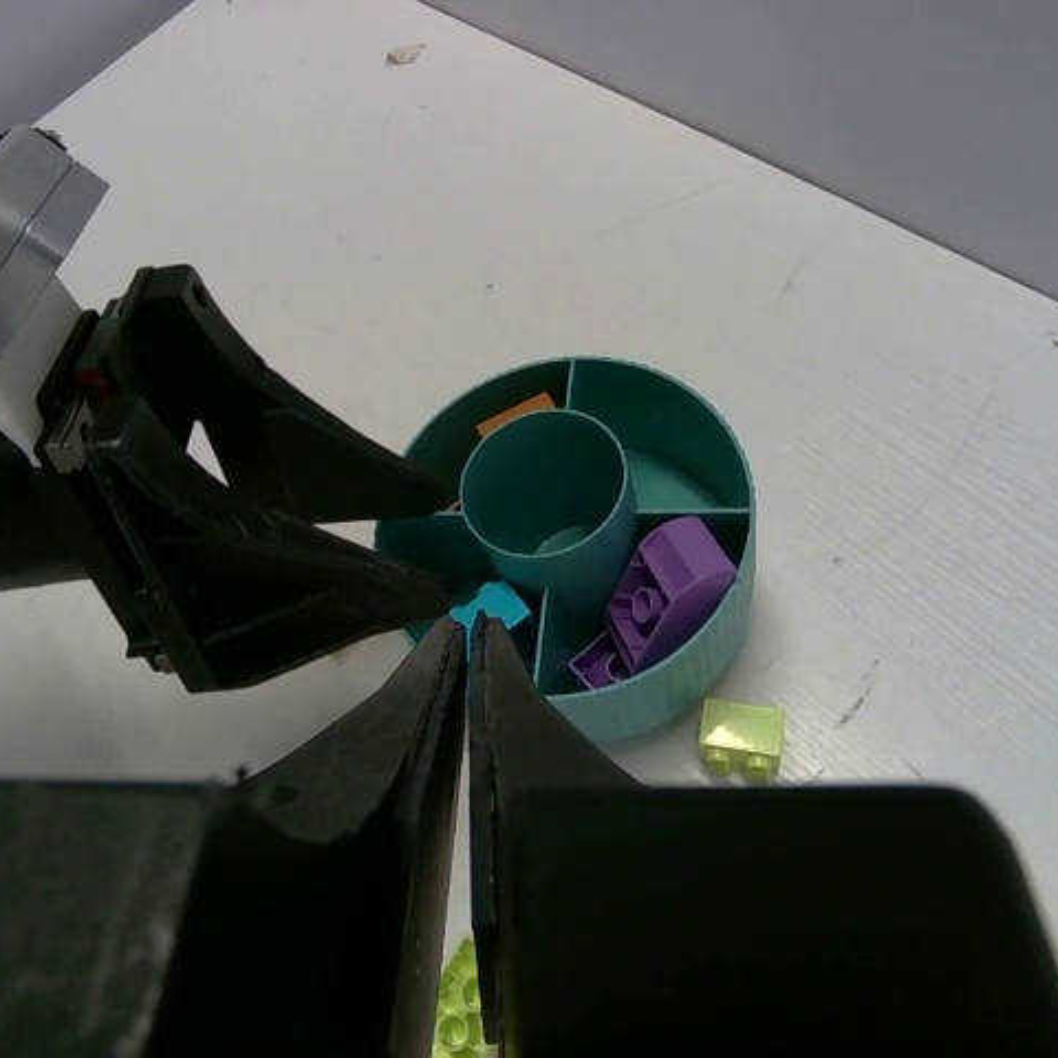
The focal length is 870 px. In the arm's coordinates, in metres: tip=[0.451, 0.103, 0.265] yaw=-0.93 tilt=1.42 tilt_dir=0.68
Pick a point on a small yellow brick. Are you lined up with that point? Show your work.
Small yellow brick: pixel (741, 737)
Spot straight below the gripper: (626, 876)
Gap right in the picture: about 0.052 m
Gap up in the picture: about 0.047 m
Picture right, in the arm's axes = (cos(yaw), sin(yaw)) = (cos(-0.93), sin(-0.93)) = (0.598, -0.802)
Picture up, in the arm's axes = (-sin(yaw), cos(yaw)) = (0.802, 0.598)
Move = gap right * picture right + gap up * picture up = 0.052 * (0.598, -0.802) + 0.047 * (0.802, 0.598) = (0.069, -0.014) m
New position = tip + move = (0.451, 0.103) + (0.069, -0.014) = (0.520, 0.089) m
Length of the move = sqrt(0.069^2 + (-0.014)^2) = 0.070 m
Lined up (within 0.02 m)? 0.070 >= 0.02, so no
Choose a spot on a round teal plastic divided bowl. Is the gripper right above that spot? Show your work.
Round teal plastic divided bowl: pixel (684, 457)
Spot straight below the gripper: (626, 876)
Gap right in the picture: about 0.042 m
Gap up in the picture: about 0.168 m
Picture right, in the arm's axes = (cos(yaw), sin(yaw)) = (cos(-0.93), sin(-0.93)) = (0.598, -0.802)
Picture up, in the arm's axes = (-sin(yaw), cos(yaw)) = (0.802, 0.598)
Move = gap right * picture right + gap up * picture up = 0.042 * (0.598, -0.802) + 0.168 * (0.802, 0.598) = (0.160, 0.067) m
New position = tip + move = (0.451, 0.103) + (0.160, 0.067) = (0.611, 0.170) m
Length of the move = sqrt(0.160^2 + 0.067^2) = 0.173 m
Lined up (within 0.02 m)? 0.173 >= 0.02, so no
